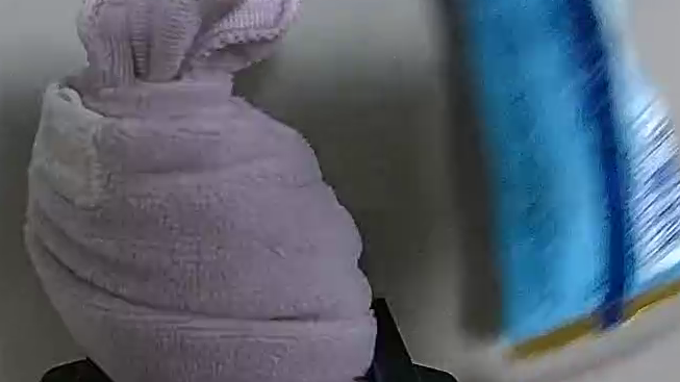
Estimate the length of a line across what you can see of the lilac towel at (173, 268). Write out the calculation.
True size ≈ 4.5 cm
Edges: (50, 299), (354, 224)
Apparent size = √((354 − 50)² + (299 − 224)²) = 313 px
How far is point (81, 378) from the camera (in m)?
0.090
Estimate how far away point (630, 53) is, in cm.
9.8
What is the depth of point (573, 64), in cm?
9.9
